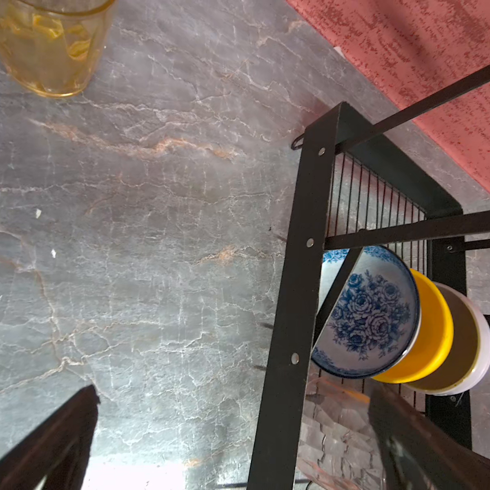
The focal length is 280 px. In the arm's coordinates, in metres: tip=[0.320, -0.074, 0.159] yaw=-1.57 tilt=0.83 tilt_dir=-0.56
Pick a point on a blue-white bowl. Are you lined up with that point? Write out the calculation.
Blue-white bowl: pixel (371, 330)
Where the gripper would land if it went straight down: (135, 347)
Error right in the image: about 0.209 m
Error up in the image: about 0.007 m
Image right, in the arm's axes = (cos(yaw), sin(yaw)) = (cos(-1.57), sin(-1.57)) = (0.001, -1.000)
Image up, in the arm's axes = (-sin(yaw), cos(yaw)) = (1.000, 0.001)
Move = error right * image right + error up * image up = 0.209 * (0.001, -1.000) + 0.007 * (1.000, 0.001) = (0.007, -0.209) m
Goal = tip + move = (0.320, -0.074) + (0.007, -0.209) = (0.327, -0.283) m
Distance to move = sqrt(0.007^2 + (-0.209)^2) = 0.209 m
Lined up (within 0.02 m)? 0.209 >= 0.02, so no
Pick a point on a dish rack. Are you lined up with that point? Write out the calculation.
Dish rack: pixel (368, 199)
Where the gripper would land if it went straight down: (135, 347)
Error right in the image: about 0.307 m
Error up in the image: about 0.168 m
Image right, in the arm's axes = (cos(yaw), sin(yaw)) = (cos(-1.57), sin(-1.57)) = (0.001, -1.000)
Image up, in the arm's axes = (-sin(yaw), cos(yaw)) = (1.000, 0.001)
Move = error right * image right + error up * image up = 0.307 * (0.001, -1.000) + 0.168 * (1.000, 0.001) = (0.168, -0.307) m
Goal = tip + move = (0.320, -0.074) + (0.168, -0.307) = (0.488, -0.381) m
Distance to move = sqrt(0.168^2 + (-0.307)^2) = 0.350 m
Lined up (within 0.02 m)? 0.350 >= 0.02, so no
